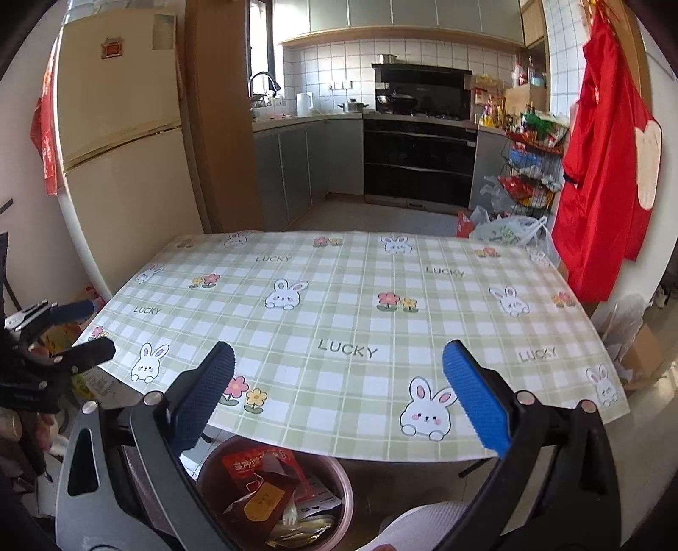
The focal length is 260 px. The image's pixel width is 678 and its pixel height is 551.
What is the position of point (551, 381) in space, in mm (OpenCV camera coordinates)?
(356, 184, 299)

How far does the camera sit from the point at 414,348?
399mm

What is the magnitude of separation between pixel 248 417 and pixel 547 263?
809 millimetres

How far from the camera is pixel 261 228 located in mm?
1256

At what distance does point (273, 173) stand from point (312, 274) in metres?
1.075

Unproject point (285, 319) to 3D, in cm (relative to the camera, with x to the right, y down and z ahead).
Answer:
(-9.8, 8.7, 46.7)

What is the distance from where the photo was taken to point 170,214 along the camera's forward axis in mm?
778

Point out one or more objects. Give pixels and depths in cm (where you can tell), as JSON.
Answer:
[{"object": "bin", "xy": [345, 487], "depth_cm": 30.0}, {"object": "fridge", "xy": [118, 148]}]

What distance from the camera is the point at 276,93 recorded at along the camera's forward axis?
2098 mm

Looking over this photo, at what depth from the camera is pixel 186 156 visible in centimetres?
78.4

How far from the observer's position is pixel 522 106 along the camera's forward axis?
1.220 m

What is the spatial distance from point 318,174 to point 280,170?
59.8 centimetres

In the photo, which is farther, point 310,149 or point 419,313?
point 310,149

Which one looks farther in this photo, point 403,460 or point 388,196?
point 388,196

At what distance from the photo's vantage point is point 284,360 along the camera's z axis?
0.389 m

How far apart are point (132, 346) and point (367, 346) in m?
0.473

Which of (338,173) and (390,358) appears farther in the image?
(338,173)

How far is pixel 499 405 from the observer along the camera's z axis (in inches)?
2.61
